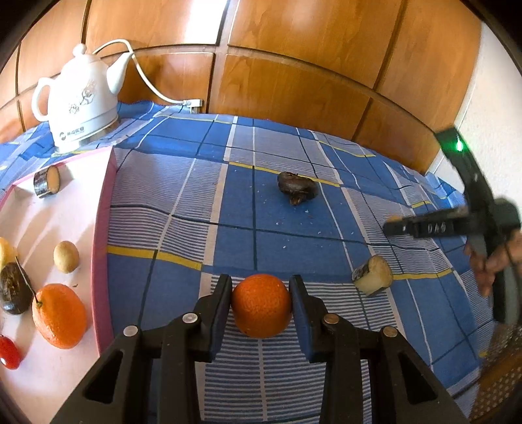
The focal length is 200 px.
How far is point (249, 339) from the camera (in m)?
0.114
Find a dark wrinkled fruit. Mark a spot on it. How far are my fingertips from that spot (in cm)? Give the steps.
Where the fingertips would meet: at (258, 279), depth ~ 13.1 cm
Dark wrinkled fruit: at (301, 189), depth ~ 20.6 cm
Ahead = object depth - fingertip depth = 20.6 - 13.1 = 7.5 cm
Right of the fingertips ~ 4.5 cm
Down from the fingertips ~ -7.5 cm
Total distance = sqrt(ahead**2 + right**2 + down**2) = sqrt(7.5**2 + 4.5**2 + (-7.5)**2) = 11.5 cm
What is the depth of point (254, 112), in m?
0.417
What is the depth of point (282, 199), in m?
0.226
